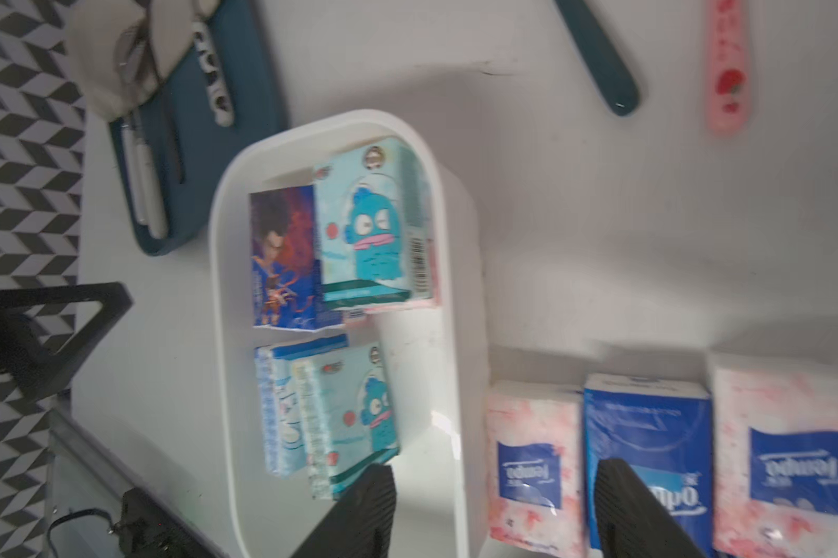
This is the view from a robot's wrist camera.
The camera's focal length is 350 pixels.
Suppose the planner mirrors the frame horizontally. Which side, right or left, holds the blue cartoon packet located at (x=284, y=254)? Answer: Right.
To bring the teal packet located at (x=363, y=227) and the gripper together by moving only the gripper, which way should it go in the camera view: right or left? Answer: Left.
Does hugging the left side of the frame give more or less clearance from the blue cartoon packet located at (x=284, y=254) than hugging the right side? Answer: Less.
